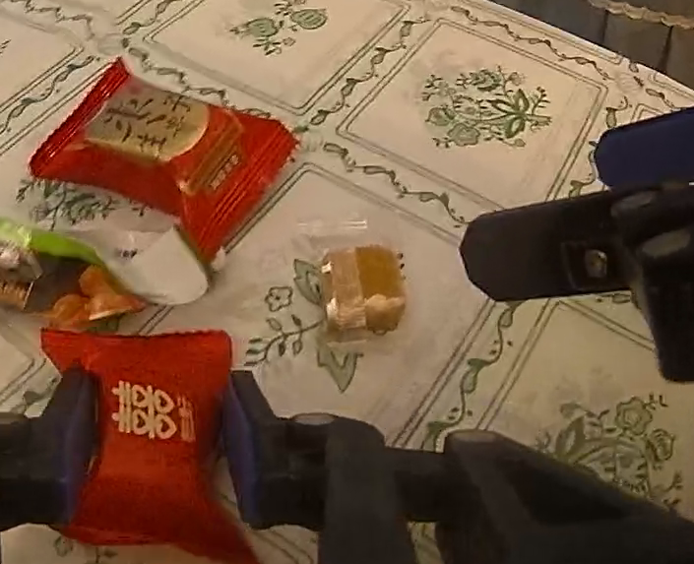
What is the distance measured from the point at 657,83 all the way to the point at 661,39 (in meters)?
0.93

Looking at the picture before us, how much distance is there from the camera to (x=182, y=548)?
142 mm

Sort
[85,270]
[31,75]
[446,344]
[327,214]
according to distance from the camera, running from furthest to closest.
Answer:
[31,75]
[327,214]
[446,344]
[85,270]

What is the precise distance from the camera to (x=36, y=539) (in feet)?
0.51

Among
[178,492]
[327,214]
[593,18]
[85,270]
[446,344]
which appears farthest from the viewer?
[593,18]

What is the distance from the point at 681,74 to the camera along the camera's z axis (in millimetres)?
1104

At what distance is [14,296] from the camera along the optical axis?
6.94 inches

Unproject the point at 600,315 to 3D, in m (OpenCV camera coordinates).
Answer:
(0.075, 0.011, 0.208)

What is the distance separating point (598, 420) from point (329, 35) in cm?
17.5

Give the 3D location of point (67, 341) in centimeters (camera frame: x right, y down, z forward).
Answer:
(-6.2, 1.4, 15.7)

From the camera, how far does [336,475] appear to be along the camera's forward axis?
0.09 meters

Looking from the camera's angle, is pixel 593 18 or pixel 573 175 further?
pixel 593 18

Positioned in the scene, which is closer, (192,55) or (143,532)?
(143,532)

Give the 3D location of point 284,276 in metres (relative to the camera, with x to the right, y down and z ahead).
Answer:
(-0.017, -0.002, 0.207)

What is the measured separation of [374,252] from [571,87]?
122mm

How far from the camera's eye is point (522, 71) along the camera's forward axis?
27.1 cm

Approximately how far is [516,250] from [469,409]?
51 mm

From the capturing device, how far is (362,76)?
26.2 centimetres

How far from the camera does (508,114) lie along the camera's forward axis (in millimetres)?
255

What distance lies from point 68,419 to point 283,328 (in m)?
0.09

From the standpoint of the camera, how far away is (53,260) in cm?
17.2

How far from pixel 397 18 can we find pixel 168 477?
0.709ft
